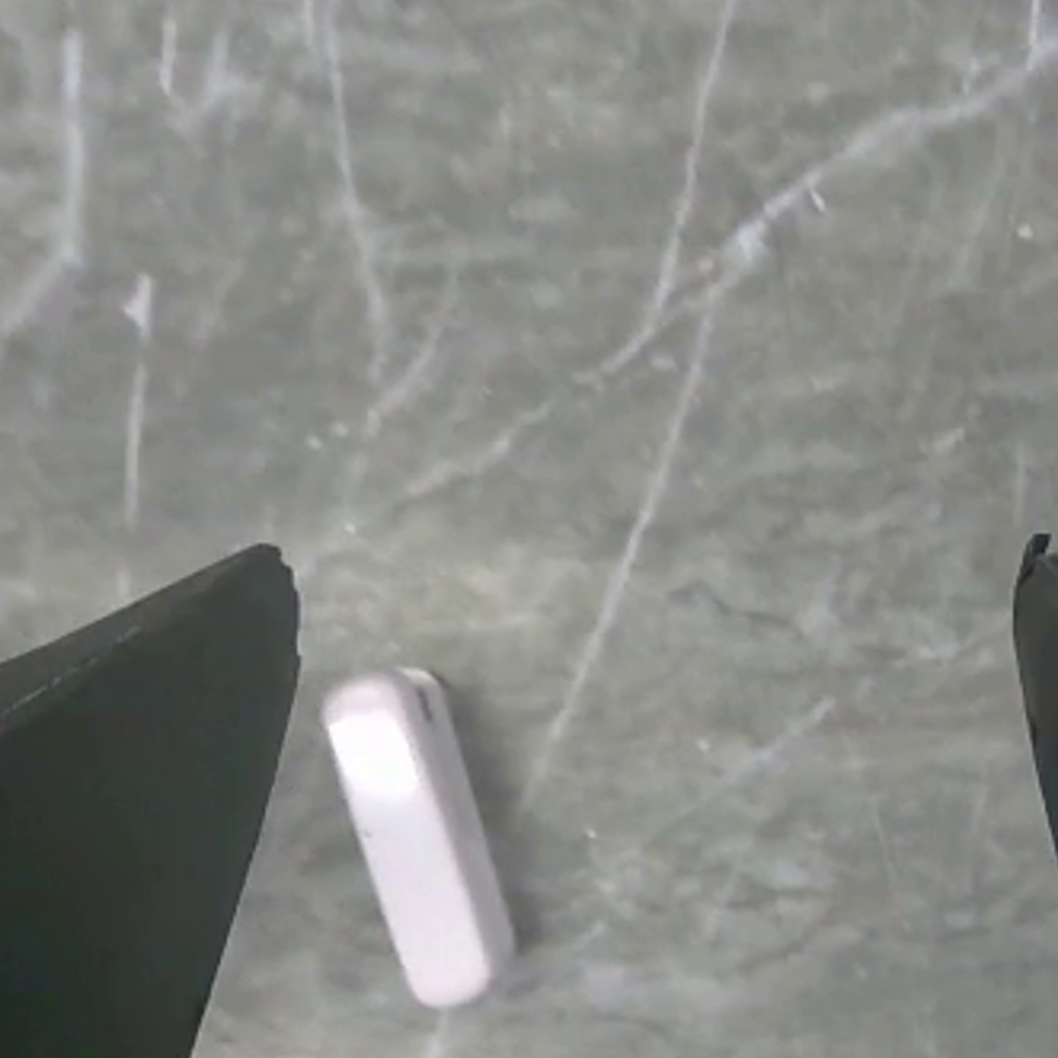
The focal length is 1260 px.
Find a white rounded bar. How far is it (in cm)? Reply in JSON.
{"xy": [417, 832], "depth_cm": 38.5}
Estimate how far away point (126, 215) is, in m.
0.487
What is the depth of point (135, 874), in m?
0.107
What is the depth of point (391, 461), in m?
0.458
